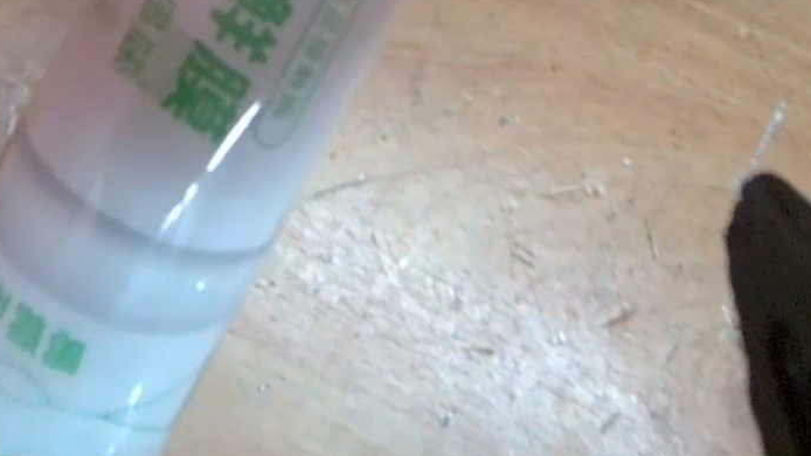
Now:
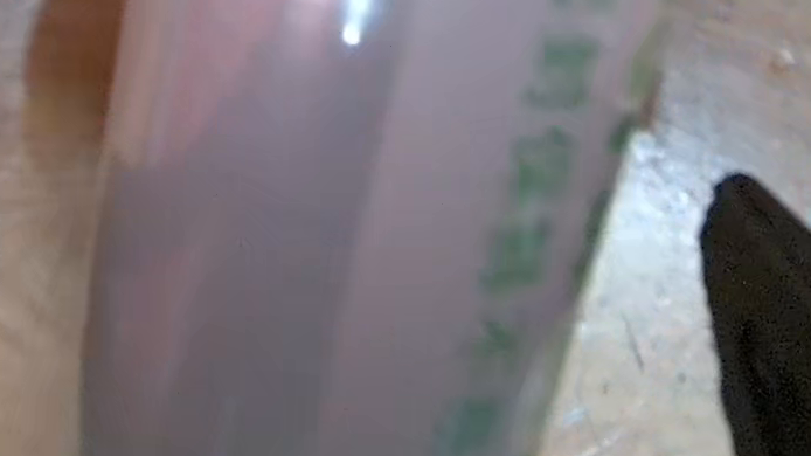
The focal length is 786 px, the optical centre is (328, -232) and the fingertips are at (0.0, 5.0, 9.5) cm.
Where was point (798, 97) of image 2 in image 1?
[752, 59]
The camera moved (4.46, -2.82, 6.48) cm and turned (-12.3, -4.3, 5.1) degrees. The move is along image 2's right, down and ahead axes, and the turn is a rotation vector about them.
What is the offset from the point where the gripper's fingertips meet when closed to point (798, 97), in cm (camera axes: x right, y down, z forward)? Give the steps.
Match in image 1: (752, 59)
Lens distortion: small
With the camera's turn undone = (752, 59) rotated by (12.3, 4.3, -5.1) degrees = (825, -153)
Parallax in y = -153 - 97 = -250 px
Pixels from centre = -153 - (-232) = 79 px
Depth = (focal length * move down - pixels from centre * move ahead) / parallax = (786 * (-2.82) - 79 * 6.48) / (-250) = (-2216.52 - 511.92) / (-250) = -2728.44 / (-250) = 10.9 cm
Right of the camera: about 6.5 cm
Down from the camera: about 4.3 cm
Offset = (right, down, depth) - fingertips = (6.5, 4.3, 10.9) - (0.0, 5.0, 9.5) = (6.5, -0.7, 1.4) cm
If I closed now, would that point be between the fingertips? no
